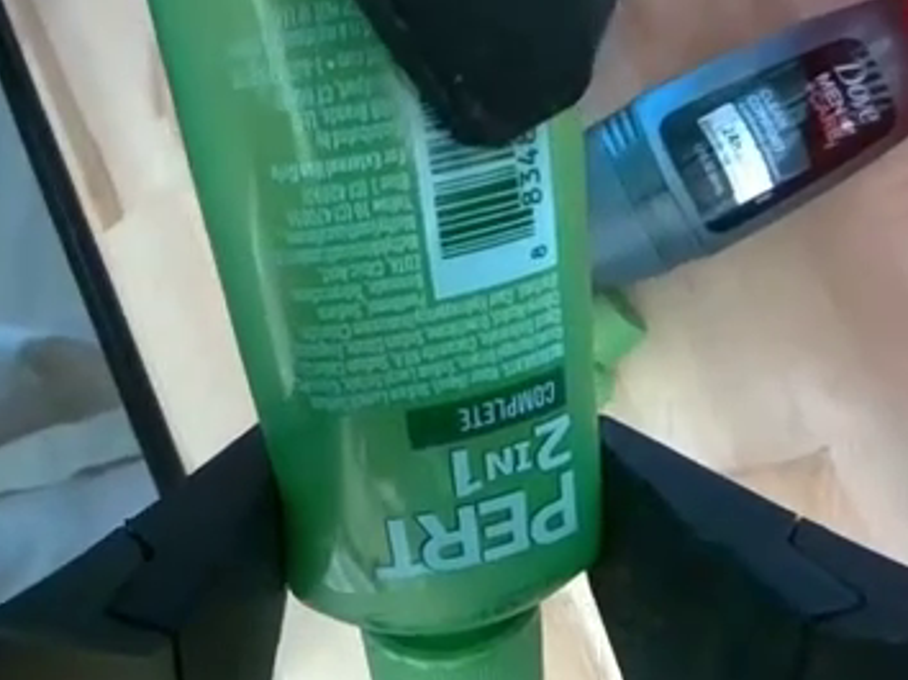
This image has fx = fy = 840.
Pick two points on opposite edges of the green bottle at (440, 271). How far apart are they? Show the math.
True size ~ 3.5 cm
Edge pixels: (234, 322), (585, 236)
Size in the image = sqrt((585 - 234)**2 + (322 - 236)**2) = 361 px
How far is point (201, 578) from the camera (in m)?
0.07
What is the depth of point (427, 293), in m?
0.07
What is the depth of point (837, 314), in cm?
22.6
